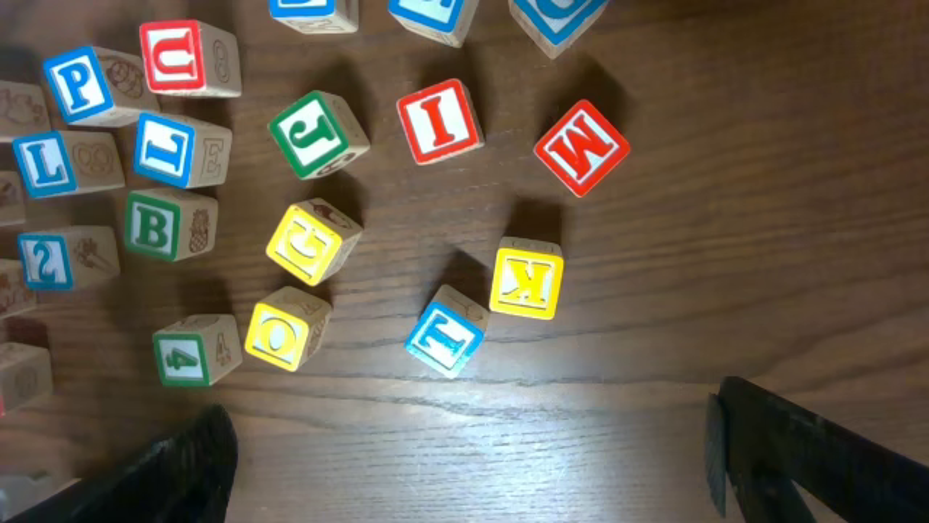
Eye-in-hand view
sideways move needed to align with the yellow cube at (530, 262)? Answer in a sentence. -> The sideways correction needed to align the end effector with the yellow cube at (530, 262) is 1.2 inches to the right.
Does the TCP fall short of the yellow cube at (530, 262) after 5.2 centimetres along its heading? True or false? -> true
